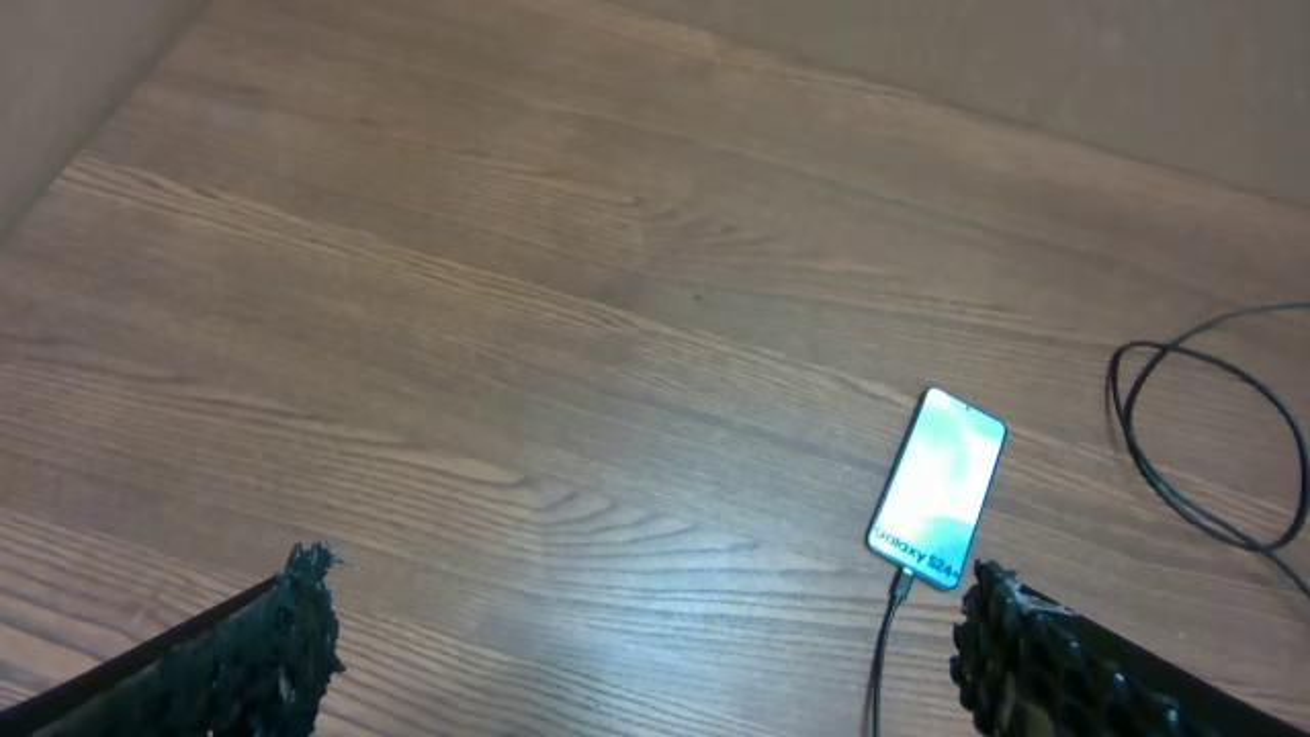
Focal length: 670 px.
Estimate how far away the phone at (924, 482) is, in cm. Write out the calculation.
Real size ≈ 7.8 cm
Opposite edges: (893, 470), (983, 505)
Size in the image = √((983 - 893)² + (505 - 470)²) = 97 px
Depth = focal length · real size / size in the image = 670 · 7.8 / 97 = 53.9 cm
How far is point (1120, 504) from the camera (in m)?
0.559
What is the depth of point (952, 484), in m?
0.542
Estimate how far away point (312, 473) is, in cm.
48.5
